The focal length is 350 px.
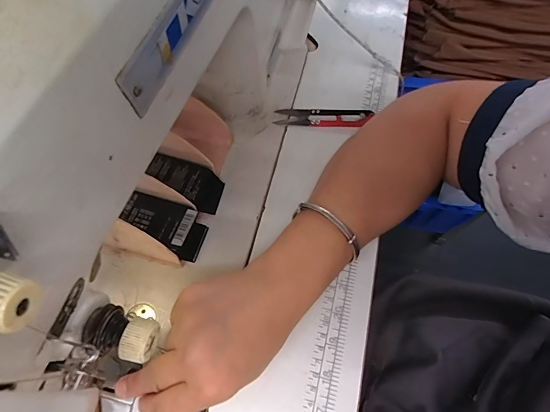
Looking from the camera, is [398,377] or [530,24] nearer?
[398,377]

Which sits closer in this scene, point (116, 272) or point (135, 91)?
point (135, 91)

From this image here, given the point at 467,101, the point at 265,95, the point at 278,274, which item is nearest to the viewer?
the point at 278,274

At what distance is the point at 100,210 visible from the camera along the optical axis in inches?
5.98

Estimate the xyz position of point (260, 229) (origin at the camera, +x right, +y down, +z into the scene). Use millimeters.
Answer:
(-14, 22, 331)

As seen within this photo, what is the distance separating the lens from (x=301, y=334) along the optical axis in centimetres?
29.1

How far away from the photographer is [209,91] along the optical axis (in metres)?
0.34

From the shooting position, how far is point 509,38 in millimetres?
505

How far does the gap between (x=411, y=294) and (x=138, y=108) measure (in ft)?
1.30

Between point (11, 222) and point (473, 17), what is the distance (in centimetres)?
59.5

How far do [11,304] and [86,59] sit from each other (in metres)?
0.09

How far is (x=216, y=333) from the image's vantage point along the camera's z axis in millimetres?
224

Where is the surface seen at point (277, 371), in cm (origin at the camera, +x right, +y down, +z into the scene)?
(0.2, 13.1, 27.9)

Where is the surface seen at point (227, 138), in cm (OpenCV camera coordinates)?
(-5.0, -7.1, 37.1)

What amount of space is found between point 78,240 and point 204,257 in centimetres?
17.8

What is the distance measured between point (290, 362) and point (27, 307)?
224 millimetres

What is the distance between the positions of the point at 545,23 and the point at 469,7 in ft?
0.36

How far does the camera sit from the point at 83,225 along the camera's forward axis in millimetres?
145

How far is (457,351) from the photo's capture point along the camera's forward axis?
41.1 cm

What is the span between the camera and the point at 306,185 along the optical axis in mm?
342

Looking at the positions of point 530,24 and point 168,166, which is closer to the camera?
point 168,166

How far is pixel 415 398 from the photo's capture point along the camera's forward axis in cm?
38.3

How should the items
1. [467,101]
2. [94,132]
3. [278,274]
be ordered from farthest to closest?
1. [467,101]
2. [278,274]
3. [94,132]
